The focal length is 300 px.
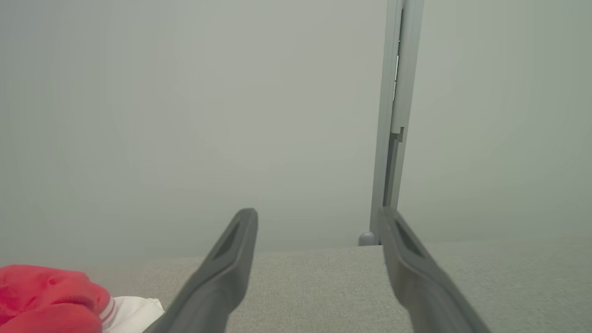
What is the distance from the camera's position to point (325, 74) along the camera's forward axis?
2.037 feet

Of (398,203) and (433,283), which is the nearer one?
(433,283)

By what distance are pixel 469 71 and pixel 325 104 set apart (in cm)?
32.0

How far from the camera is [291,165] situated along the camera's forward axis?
66.5 cm

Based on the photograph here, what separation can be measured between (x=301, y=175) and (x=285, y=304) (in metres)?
0.38

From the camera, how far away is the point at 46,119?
0.61 metres

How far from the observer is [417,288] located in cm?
7.1

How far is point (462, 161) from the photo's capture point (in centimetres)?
68.8

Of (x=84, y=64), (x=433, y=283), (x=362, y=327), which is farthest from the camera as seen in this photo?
(x=84, y=64)

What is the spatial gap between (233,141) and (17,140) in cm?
41.6

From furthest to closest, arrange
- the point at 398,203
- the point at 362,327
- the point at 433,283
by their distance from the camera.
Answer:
the point at 398,203
the point at 362,327
the point at 433,283

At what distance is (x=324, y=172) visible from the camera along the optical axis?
67.4 centimetres

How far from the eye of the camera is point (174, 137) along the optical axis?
637mm

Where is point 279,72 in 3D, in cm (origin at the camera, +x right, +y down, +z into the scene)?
(-3.1, -18.3, 61.5)

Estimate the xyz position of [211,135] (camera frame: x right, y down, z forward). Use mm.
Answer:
(-170, -63, 639)

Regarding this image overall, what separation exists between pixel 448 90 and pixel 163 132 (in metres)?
0.60

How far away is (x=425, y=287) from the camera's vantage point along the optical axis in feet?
0.23

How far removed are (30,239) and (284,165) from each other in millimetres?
583

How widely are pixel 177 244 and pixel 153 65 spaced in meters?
0.38

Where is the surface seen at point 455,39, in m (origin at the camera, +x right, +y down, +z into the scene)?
(0.329, -0.265, 0.617)

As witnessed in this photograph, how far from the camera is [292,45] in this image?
60.4cm

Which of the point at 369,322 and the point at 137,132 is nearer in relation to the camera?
the point at 369,322

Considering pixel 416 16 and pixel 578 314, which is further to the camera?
pixel 416 16
